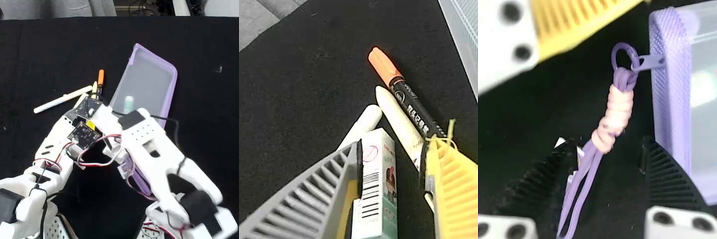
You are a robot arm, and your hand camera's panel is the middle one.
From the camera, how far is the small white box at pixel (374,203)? Approximately 6.8 inches
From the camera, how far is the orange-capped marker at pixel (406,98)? Approximately 8.2 inches
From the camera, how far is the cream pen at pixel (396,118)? Approximately 8.1 inches
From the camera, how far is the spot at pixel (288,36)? Approximately 14.5 inches
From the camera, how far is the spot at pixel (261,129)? Approximately 11.6 inches
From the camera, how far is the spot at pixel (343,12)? Approximately 13.5 inches
